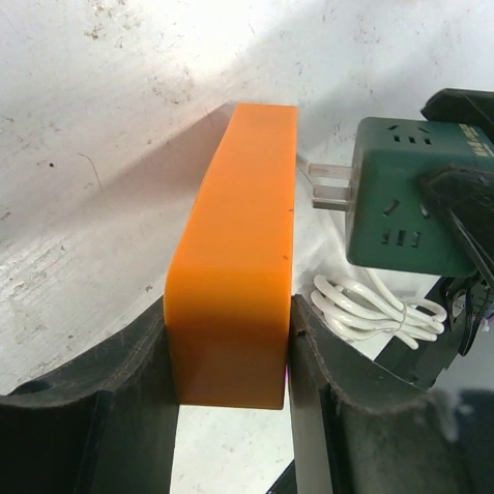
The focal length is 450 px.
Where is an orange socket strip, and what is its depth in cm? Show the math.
Location: (229, 275)
Endpoints: (176, 252), (291, 258)
Size in the image = sqrt((291 - 176)**2 + (258 - 252)**2) = 115 px
True size ~ 3.0 cm
Depth = focal length * true size / size in the image = 450 * 3.0 / 115 = 11.7 cm
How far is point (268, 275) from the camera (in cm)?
11.0
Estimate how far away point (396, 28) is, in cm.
31.5
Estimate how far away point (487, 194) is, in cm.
16.2
